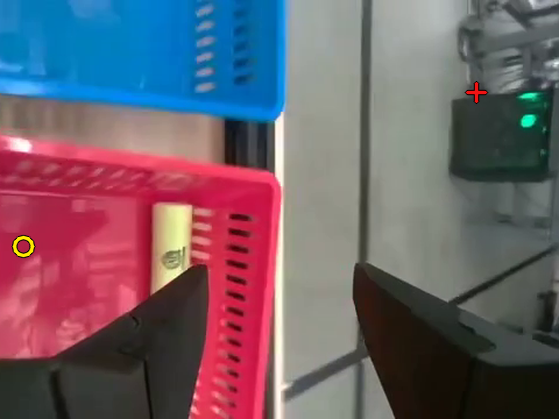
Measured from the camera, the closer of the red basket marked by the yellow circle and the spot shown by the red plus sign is the red basket marked by the yellow circle.
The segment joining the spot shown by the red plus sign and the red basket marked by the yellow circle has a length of 2.704 m.
